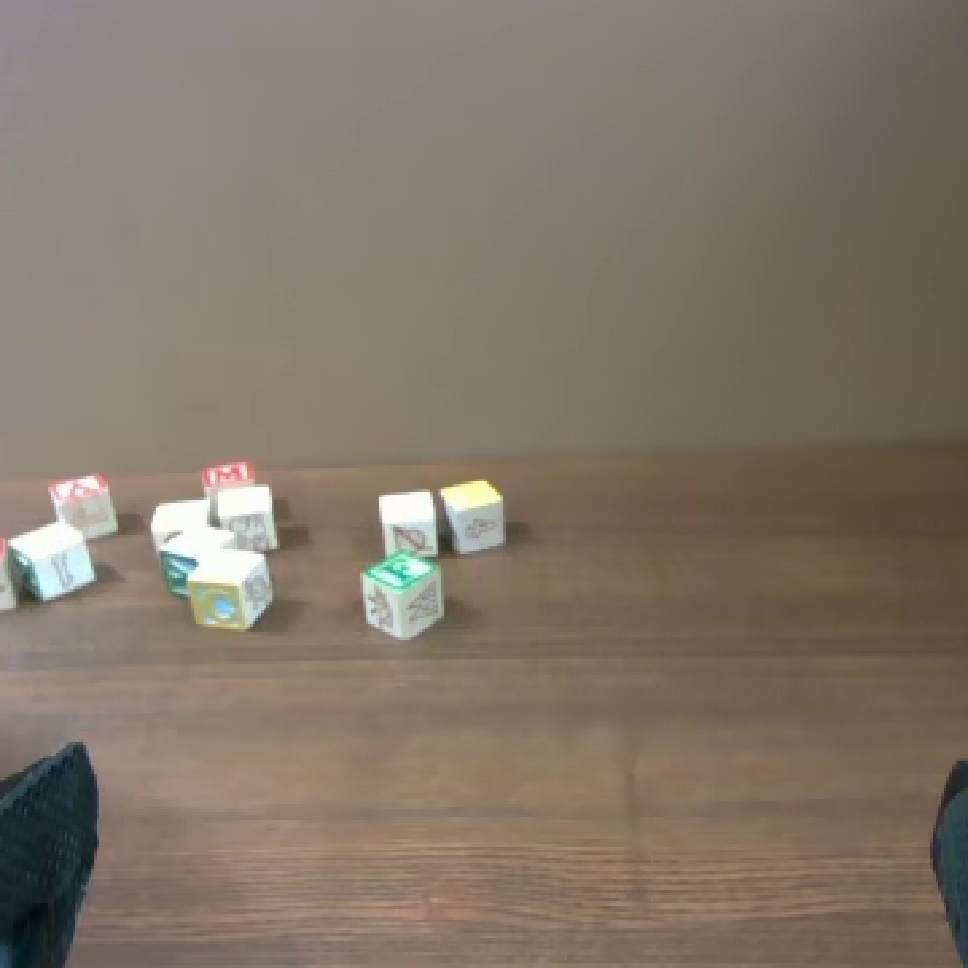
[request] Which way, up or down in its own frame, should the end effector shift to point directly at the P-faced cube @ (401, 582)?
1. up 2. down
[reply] 2. down
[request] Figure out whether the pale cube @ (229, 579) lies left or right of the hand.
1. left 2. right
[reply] 1. left
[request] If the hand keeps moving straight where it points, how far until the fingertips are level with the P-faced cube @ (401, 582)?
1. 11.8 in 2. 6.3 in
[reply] 1. 11.8 in
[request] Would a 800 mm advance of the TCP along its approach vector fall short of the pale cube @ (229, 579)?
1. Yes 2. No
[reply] 2. No
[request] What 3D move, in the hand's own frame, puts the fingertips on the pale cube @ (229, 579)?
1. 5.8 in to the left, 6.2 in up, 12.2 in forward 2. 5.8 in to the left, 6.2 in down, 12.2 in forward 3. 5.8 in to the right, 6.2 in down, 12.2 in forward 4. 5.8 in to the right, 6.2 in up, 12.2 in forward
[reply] 2. 5.8 in to the left, 6.2 in down, 12.2 in forward
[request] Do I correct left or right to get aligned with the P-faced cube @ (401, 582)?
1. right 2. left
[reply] 2. left
